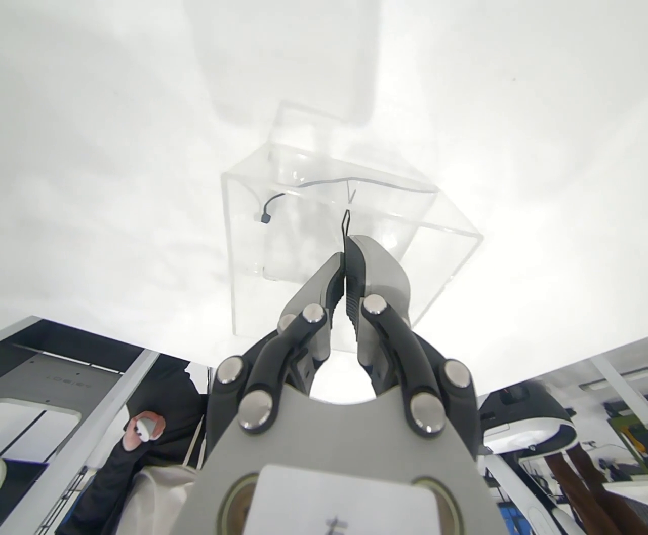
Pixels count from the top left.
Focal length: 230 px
Pixel (585, 338) appears at a camera distance of 195 millimetres.
From the viewpoint of this photo, pixel (291, 309) is 87 millimetres away.
The segment joining pixel (476, 347) and pixel (366, 154) has a length of 204 millimetres.
Measured from the camera, the closer of pixel (579, 324) and pixel (476, 75) is pixel (476, 75).
